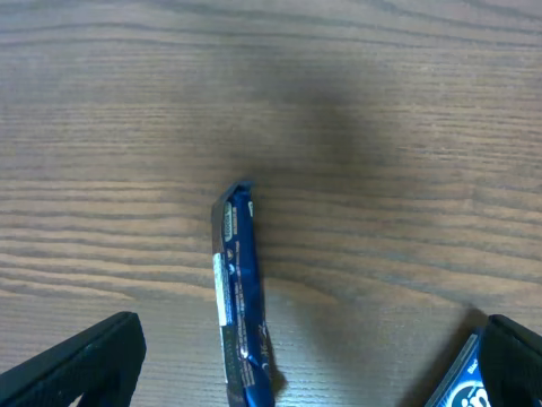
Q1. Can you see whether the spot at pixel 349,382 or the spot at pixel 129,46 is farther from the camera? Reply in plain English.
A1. The farther one is the spot at pixel 129,46.

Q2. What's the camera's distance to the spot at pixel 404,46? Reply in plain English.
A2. Looks like 274 millimeters.

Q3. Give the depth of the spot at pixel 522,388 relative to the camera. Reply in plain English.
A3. I'd say 72 millimeters.

